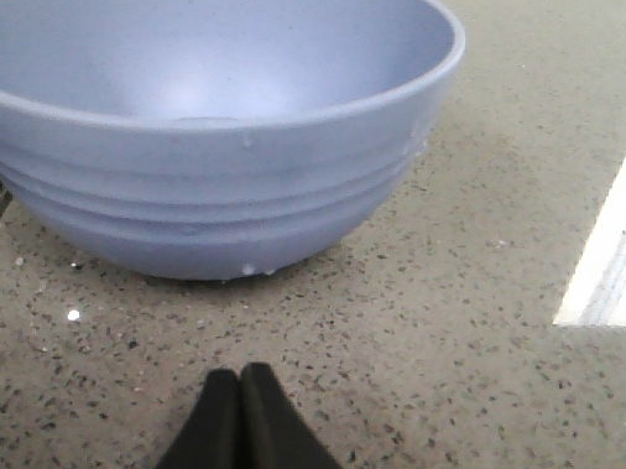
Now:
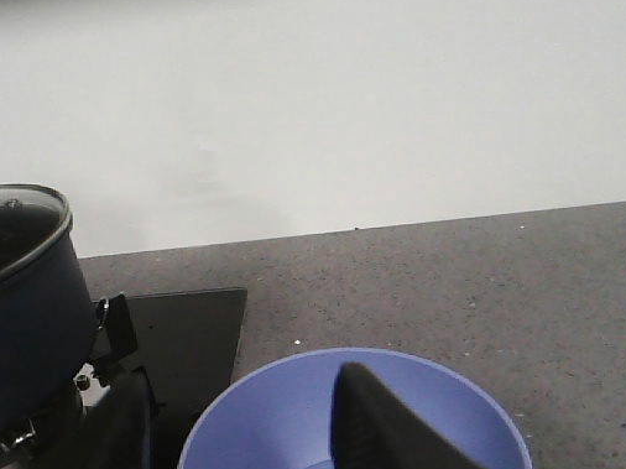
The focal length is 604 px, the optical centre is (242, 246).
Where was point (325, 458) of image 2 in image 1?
[185, 119]
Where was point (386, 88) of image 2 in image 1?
out of view
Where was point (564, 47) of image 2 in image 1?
out of view
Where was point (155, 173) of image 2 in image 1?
out of view
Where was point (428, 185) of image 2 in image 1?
out of view
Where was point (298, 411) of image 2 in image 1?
[155, 47]
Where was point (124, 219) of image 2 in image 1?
out of view
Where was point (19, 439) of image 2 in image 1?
out of view
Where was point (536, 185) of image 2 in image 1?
out of view
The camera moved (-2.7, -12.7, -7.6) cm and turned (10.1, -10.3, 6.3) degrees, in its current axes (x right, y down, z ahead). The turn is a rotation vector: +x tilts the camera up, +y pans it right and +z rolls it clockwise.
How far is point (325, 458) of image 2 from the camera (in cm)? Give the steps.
Match in image 1: (185, 119)
Lens distortion: small
Corrected for the turn = (185, 119) rotated by (-10.1, 10.3, -6.3) degrees = (286, 228)
Shift in y = 228 − 458 = -230 px
Pixels from centre = 228 − 246 = -18 px
Depth = (focal length × move down − pixels from centre × move ahead) ÷ shift = (604 × (-12.7) − (-18) × (-7.6)) ÷ (-230) = (-7670.8 − 136.8) ÷ (-230) = -7807.6 ÷ (-230) = 33.9 cm
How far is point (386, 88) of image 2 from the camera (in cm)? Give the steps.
Match in image 1: out of view, so can't triangulate
Depth by eye ≈ 56.3 cm
